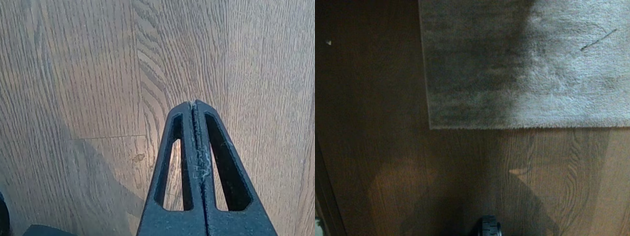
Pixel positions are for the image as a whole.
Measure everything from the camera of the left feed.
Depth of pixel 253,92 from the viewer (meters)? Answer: roughly 0.450 m
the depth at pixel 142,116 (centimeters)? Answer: roughly 47.4 cm
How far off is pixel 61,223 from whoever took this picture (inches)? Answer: roughly 22.0 in
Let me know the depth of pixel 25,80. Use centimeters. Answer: roughly 46.3 cm
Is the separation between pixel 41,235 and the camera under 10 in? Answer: no
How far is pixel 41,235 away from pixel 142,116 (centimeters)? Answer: roughly 25.5 cm
